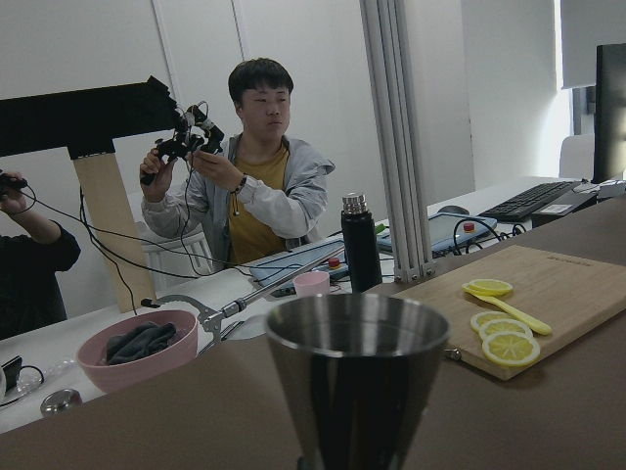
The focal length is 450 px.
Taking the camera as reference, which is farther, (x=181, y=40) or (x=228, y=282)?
(x=181, y=40)

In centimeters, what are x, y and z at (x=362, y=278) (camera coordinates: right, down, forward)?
(10.4, 8.7, 96.7)

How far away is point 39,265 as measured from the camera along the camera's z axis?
4.367 feet

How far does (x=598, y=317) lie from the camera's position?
0.548 m

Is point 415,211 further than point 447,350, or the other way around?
point 415,211

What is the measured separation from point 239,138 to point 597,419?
4.461 feet

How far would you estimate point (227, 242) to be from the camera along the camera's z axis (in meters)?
1.600

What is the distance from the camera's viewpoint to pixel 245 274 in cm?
127.4

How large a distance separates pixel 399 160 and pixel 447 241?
523mm

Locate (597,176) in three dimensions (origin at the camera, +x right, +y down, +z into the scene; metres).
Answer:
(0.676, -0.145, 1.081)

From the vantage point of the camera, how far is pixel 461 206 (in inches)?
63.61

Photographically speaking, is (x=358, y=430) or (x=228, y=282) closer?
(x=358, y=430)

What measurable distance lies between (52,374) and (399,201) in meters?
0.726

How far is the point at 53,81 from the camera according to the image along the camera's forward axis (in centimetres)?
210.5

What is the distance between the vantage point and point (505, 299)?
2.042 feet

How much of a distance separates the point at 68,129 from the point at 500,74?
2.313 m

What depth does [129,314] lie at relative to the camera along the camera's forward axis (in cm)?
113.5

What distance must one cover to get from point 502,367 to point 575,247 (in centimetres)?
44.0

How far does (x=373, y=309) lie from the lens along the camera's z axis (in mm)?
167

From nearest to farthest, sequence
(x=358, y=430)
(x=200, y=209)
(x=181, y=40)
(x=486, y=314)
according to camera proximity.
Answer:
(x=358, y=430)
(x=486, y=314)
(x=200, y=209)
(x=181, y=40)

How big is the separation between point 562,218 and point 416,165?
44.1 cm

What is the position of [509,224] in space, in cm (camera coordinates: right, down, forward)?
(56.8, -3.7, 132.1)

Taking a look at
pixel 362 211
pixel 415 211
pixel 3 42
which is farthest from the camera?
pixel 3 42
